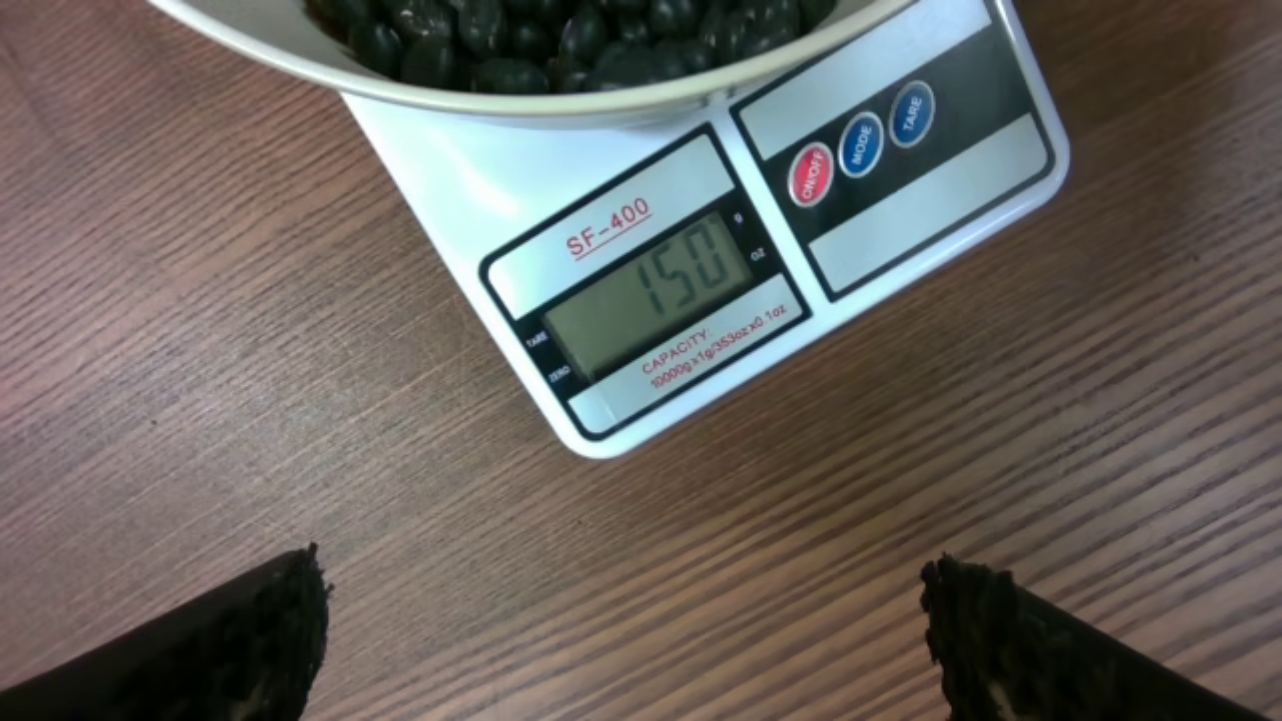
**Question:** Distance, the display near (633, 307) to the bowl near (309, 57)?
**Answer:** 0.097 metres.

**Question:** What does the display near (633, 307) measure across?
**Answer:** 0.020 metres.

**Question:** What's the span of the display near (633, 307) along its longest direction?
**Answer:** 0.050 metres.

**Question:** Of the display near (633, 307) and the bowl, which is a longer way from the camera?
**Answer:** The display.

